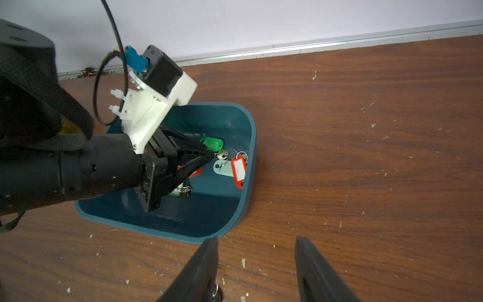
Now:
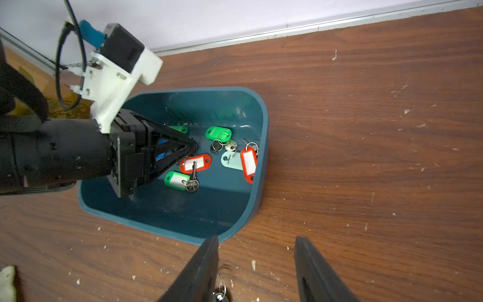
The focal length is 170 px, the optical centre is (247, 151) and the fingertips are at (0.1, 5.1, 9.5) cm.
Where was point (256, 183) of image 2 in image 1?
[246, 188]
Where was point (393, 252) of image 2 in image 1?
[362, 245]
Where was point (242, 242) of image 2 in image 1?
[233, 243]
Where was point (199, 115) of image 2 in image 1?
[192, 126]
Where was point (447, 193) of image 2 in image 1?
[405, 194]
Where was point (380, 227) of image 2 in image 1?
[352, 225]
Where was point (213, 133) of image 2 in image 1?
[206, 142]
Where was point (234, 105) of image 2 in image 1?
[225, 118]
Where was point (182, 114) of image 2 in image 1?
[176, 125]
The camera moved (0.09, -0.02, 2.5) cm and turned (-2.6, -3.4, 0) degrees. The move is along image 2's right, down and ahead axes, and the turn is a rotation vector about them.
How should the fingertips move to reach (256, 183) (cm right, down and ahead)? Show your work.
In image 1: (246, 188)
Lens distortion: small
Without the rotation = (246, 188) rotated by (2.6, 3.4, 0) degrees = (256, 180)
Parallax in y = 180 - 183 = -3 px, too small to triangulate
Depth by eye: about 16.3 cm
Right of the camera: about 0.9 cm
Down from the camera: about 2.9 cm
Offset = (right, down, depth) - fingertips = (0.9, 2.9, 16.3) - (0.1, 5.1, 9.5) = (0.8, -2.2, 6.8) cm
Between the fingers? no
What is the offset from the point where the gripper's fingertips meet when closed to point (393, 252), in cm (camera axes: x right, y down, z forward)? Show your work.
In image 1: (362, 245)
Lens distortion: small
Without the rotation = (362, 245) rotated by (2.6, 3.4, 0) degrees = (374, 239)
Parallax in x = 374 - 393 = -19 px
Pixels from centre = 374 - 247 = 127 px
Depth = (focal length * move right - pixels from centre * move ahead) / parallax = (170 * 0.09 - 127 * 2.5) / (-19) = (15.3 - 317.5) / (-19) = -302.2 / (-19) = 15.9 cm
Right of the camera: about 13.7 cm
Down from the camera: about 8.9 cm
Offset = (right, down, depth) - fingertips = (13.7, 8.9, 15.9) - (0.1, 5.1, 9.5) = (13.6, 3.8, 6.4) cm
Between the fingers? no
